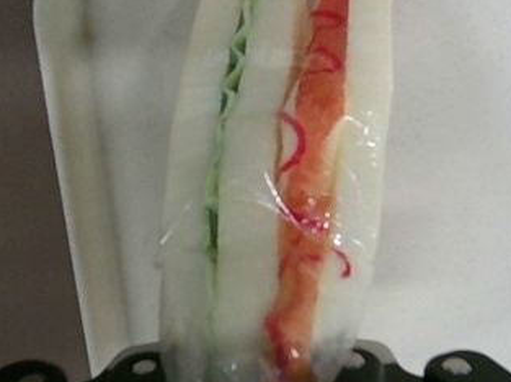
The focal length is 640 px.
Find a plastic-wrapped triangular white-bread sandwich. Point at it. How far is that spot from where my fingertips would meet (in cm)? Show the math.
Where the fingertips would meet: pixel (293, 309), depth ≈ 16.3 cm
Plastic-wrapped triangular white-bread sandwich: pixel (283, 102), depth ≈ 15.0 cm
Forward = object depth - fingertip depth = 15.0 - 16.3 = -1.3 cm
Right of the fingertips ≈ -0.1 cm
Down from the fingertips ≈ -5.3 cm
Total distance = sqrt(forward^2 + right^2 + down^2) = sqrt((-1.3)^2 + (-0.1)^2 + (-5.3)^2) = 5.5 cm
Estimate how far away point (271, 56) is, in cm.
15.9
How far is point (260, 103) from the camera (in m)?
0.15
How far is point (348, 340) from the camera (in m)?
0.12
